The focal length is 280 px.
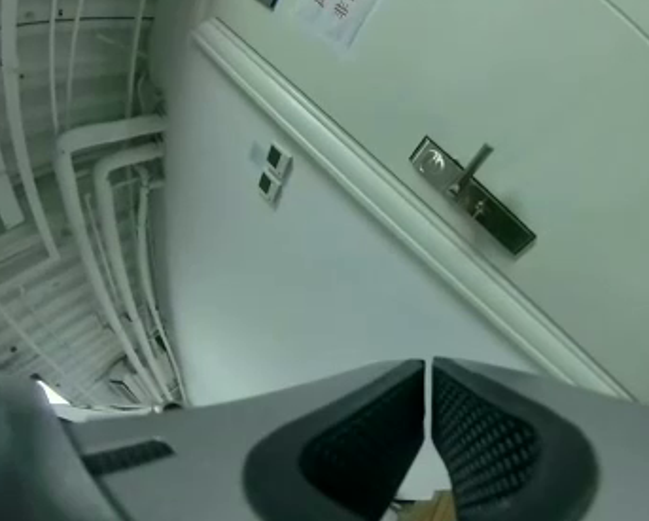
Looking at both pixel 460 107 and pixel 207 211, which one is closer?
pixel 460 107

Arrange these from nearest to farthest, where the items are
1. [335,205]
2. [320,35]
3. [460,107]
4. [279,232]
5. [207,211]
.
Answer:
[460,107]
[320,35]
[335,205]
[279,232]
[207,211]

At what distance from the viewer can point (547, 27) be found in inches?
11.29

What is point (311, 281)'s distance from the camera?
1.044 meters

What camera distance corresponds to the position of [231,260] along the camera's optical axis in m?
1.375

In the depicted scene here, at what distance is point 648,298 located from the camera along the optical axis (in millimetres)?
356

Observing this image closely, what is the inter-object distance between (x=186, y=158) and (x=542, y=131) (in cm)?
139.9

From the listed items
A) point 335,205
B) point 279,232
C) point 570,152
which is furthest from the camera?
point 279,232

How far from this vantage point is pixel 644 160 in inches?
10.61

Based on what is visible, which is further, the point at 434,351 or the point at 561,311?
the point at 434,351

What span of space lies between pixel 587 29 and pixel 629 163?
266 millimetres

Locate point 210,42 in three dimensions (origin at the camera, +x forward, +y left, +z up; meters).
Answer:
(0.847, 0.446, 0.709)

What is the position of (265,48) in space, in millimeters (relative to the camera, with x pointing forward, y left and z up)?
(725, 211, 593)

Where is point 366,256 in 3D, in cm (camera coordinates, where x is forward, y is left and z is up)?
(81.9, -11.6, 1.0)

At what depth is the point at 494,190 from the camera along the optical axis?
19.62 inches

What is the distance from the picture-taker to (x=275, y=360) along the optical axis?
1601 mm

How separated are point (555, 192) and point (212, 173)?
1208mm

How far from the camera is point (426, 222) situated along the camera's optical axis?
63.7cm

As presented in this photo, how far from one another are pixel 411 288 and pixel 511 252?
301 millimetres

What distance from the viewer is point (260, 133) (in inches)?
34.94

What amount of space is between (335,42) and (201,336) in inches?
90.75

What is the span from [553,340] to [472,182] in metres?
0.458

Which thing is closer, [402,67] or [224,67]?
[402,67]
